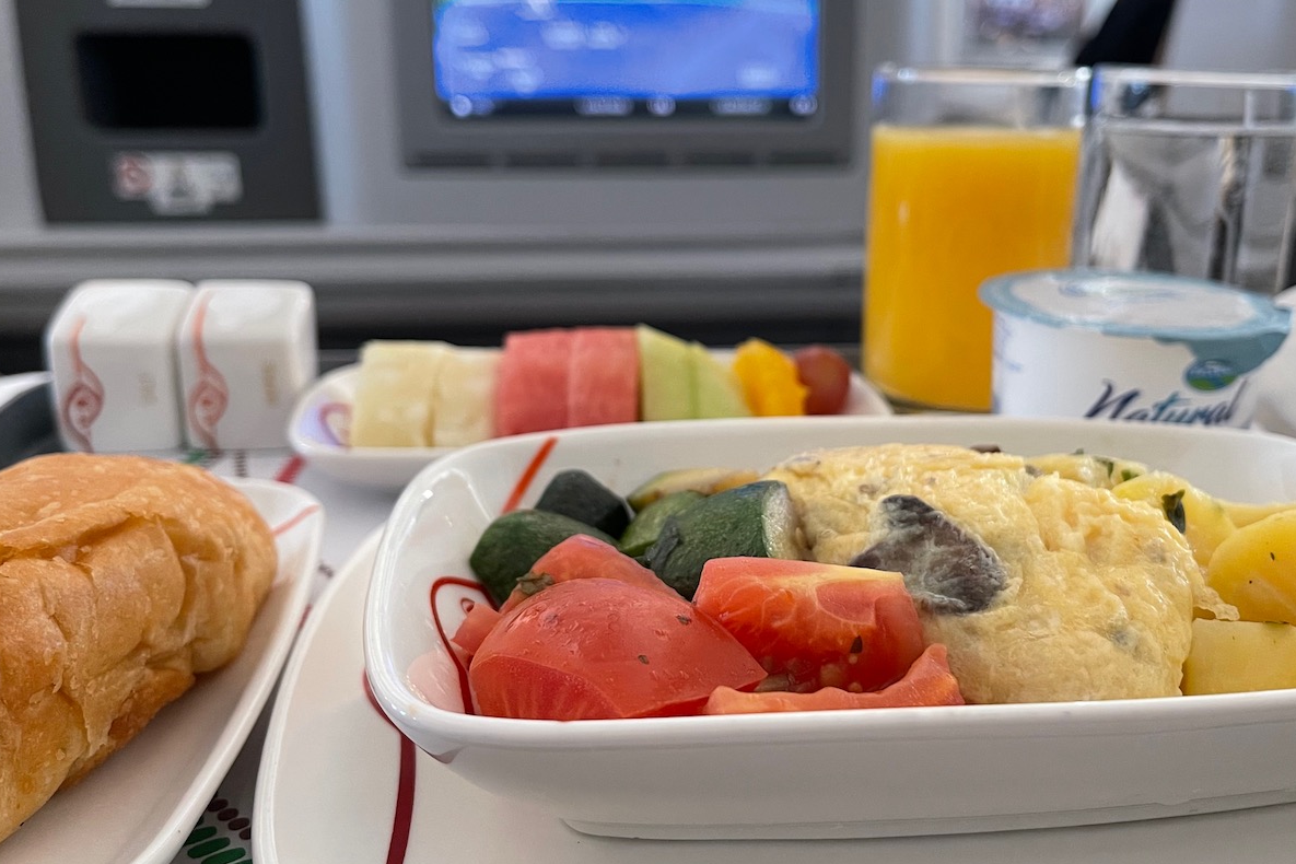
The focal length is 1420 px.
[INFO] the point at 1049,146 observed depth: 0.410m
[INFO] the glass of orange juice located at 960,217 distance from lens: 0.414m
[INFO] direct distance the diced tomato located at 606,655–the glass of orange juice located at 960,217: 0.238m
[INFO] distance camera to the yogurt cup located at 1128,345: 0.314m
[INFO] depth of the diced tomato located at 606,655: 0.213m
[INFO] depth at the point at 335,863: 0.208m
